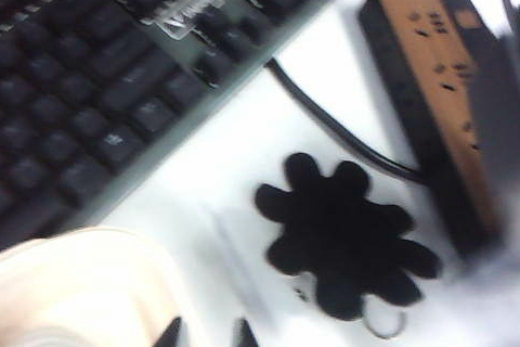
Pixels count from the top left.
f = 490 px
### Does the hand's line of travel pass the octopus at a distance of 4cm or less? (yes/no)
No.

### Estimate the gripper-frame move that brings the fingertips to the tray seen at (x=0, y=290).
Left 10.5cm, down 8.8cm, forward 9.0cm.

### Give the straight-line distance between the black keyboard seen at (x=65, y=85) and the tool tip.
About 20.0cm.

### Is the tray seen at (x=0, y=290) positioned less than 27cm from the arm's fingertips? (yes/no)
Yes.

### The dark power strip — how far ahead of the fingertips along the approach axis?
About 21.9cm.

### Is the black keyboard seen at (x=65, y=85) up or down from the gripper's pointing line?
Down.

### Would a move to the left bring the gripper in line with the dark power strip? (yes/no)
No.

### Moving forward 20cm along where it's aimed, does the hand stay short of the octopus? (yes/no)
No.

